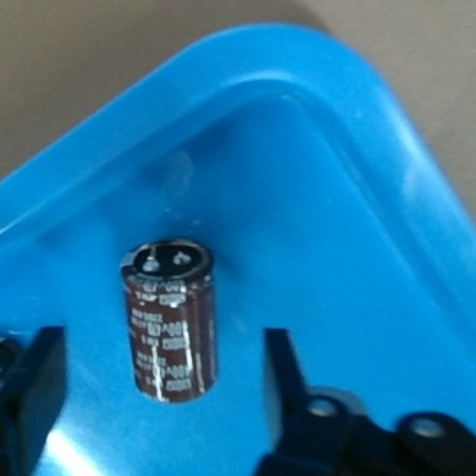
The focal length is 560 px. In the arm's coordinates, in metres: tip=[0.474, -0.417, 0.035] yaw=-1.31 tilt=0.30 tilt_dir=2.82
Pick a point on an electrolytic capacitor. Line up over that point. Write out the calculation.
Electrolytic capacitor: pixel (169, 320)
Spot straight below the gripper: (162, 374)
Error right in the image ≈ 0.005 m
Error up in the image ≈ 0.025 m
Image right, in the arm's axes = (cos(yaw), sin(yaw)) = (cos(-1.31), sin(-1.31)) = (0.258, -0.966)
Image up, in the arm's axes = (-sin(yaw), cos(yaw)) = (0.966, 0.258)
Move = error right × image right + error up × image up = 0.005 × (0.258, -0.966) + 0.025 × (0.966, 0.258) = (0.025, 0.002) m
Goal = tip + move = (0.474, -0.417) + (0.025, 0.002) = (0.499, -0.415) m
Length of the move = √(0.025² + 0.002²) = 0.025 m
Already lined up (within 0.02 m)? 0.025 ≥ 0.02, so no
